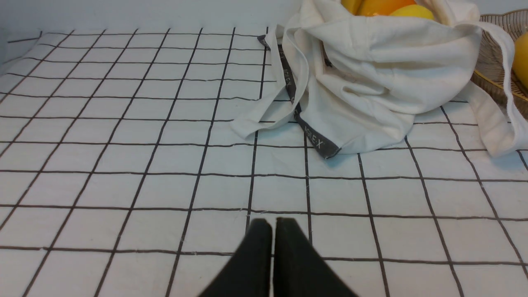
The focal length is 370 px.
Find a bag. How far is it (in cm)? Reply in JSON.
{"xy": [397, 69], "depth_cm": 35.4}
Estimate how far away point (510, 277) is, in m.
0.252
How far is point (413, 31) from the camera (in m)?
0.337
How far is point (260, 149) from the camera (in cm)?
35.1
